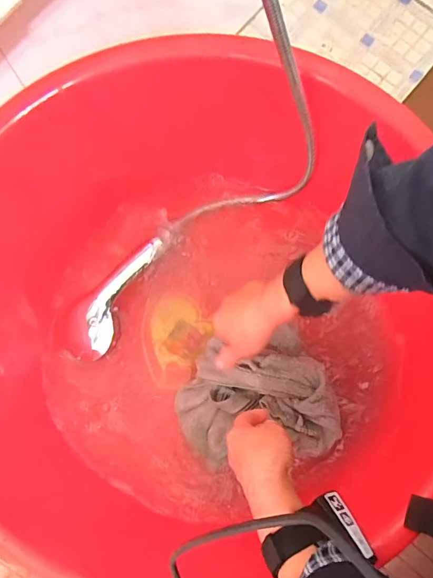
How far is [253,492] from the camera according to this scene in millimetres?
310

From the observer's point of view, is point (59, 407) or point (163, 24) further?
point (163, 24)

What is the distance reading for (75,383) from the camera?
22.69 inches

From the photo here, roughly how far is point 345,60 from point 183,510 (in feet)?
2.438

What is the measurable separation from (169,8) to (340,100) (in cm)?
27.8

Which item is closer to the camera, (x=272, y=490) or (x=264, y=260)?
(x=272, y=490)

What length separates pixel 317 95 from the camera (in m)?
0.505

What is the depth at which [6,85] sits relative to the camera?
510mm

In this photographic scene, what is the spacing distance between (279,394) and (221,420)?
0.090 metres

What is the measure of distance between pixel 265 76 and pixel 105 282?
0.339 meters

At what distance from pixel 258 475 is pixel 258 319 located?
0.553ft

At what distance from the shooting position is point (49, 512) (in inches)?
16.26

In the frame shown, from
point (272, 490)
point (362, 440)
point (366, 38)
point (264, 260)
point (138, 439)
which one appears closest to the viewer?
point (272, 490)

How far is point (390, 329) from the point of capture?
534mm

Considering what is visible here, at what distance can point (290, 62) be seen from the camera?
0.450 metres

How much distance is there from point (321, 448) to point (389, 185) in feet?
1.094

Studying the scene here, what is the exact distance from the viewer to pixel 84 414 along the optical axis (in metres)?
0.557

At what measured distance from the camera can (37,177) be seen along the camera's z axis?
0.591 meters

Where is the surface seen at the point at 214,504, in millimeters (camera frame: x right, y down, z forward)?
(-3, 283, 490)

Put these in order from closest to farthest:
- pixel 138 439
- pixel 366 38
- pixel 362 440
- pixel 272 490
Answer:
pixel 272 490 < pixel 362 440 < pixel 138 439 < pixel 366 38

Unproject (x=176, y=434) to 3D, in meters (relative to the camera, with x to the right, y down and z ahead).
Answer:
(-0.053, 0.207, 0.542)

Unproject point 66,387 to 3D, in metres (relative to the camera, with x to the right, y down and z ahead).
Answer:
(-0.204, 0.146, 0.573)
